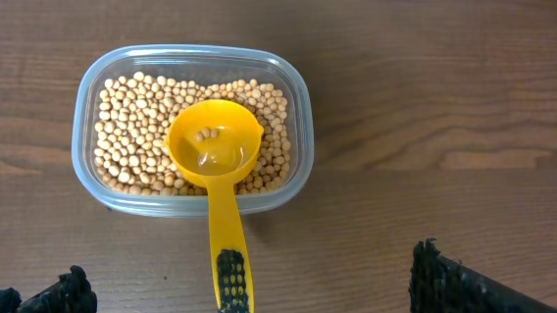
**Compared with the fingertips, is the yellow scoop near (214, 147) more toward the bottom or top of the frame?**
top

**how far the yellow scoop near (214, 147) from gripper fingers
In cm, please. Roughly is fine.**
16 centimetres

